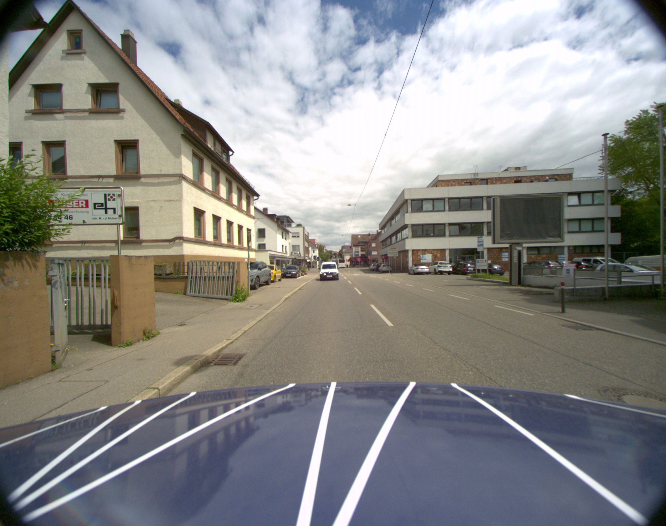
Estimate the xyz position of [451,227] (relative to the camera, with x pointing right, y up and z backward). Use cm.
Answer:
(1805, 581, -3597)

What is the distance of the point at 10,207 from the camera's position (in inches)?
101

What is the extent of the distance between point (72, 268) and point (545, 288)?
18477 millimetres

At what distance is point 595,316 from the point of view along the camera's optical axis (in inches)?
262

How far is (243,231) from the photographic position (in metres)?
18.0

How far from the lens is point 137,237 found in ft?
36.6

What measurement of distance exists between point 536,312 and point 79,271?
12145mm

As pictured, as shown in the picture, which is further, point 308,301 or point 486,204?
point 486,204

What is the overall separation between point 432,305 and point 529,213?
32.2ft

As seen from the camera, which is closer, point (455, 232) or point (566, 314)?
point (566, 314)

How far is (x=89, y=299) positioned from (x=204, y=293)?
5.18 meters

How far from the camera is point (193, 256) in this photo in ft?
37.6

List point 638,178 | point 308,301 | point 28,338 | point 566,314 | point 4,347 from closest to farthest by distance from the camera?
point 4,347 → point 28,338 → point 566,314 → point 308,301 → point 638,178

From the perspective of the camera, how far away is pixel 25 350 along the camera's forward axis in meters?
2.92

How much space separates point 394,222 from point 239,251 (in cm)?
3547

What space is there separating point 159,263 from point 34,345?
28.6ft

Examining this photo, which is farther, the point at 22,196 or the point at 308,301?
the point at 308,301

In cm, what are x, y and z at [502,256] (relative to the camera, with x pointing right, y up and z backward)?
(2359, 123, -3287)

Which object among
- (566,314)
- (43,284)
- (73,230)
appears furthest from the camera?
(566,314)

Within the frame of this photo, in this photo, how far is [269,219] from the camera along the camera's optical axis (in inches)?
1645

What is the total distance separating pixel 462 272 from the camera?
28612mm

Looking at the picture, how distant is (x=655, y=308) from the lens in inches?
275

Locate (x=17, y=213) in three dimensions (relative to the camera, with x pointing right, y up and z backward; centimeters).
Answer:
(-374, 62, -277)
